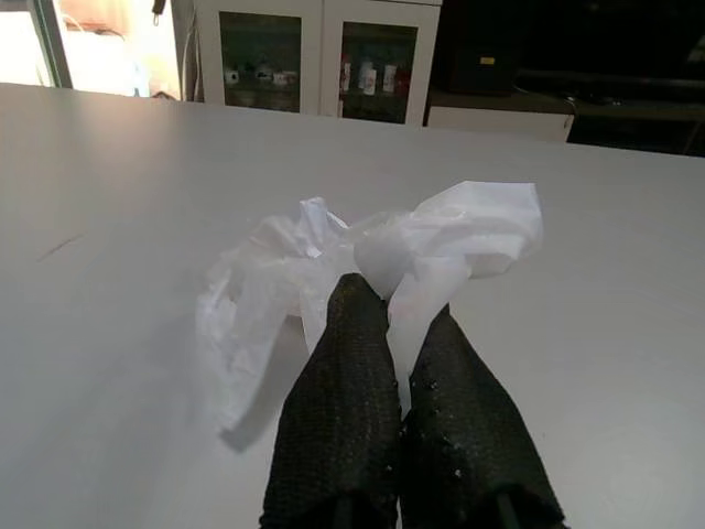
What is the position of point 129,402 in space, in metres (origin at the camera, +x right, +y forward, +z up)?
(-0.093, 0.187, -0.060)

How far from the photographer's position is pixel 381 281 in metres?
0.085

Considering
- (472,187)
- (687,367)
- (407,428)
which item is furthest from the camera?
(687,367)

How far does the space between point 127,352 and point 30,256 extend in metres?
0.115

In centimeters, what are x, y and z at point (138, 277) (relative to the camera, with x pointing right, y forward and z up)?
(-12.4, 26.0, -1.0)

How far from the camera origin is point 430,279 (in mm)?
78

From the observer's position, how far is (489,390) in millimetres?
63

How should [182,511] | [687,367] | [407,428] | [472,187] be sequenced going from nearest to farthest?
[407,428] → [472,187] → [182,511] → [687,367]

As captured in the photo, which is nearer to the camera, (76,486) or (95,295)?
(76,486)

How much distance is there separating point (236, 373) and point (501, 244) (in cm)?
13.6

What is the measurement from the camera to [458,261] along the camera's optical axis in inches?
3.26

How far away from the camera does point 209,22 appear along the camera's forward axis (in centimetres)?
116.6

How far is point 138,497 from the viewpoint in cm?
15.4

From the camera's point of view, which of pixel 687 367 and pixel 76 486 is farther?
pixel 687 367

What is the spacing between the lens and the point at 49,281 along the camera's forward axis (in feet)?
0.822

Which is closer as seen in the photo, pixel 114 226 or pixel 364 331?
pixel 364 331

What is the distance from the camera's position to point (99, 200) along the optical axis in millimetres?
340

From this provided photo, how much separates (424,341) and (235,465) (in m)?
0.130

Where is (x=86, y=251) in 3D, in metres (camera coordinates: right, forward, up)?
(-0.165, 0.277, 0.005)

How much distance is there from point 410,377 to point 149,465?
0.466ft

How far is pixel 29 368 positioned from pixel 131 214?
0.492ft

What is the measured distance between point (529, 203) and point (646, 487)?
149mm

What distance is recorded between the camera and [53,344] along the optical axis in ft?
0.697
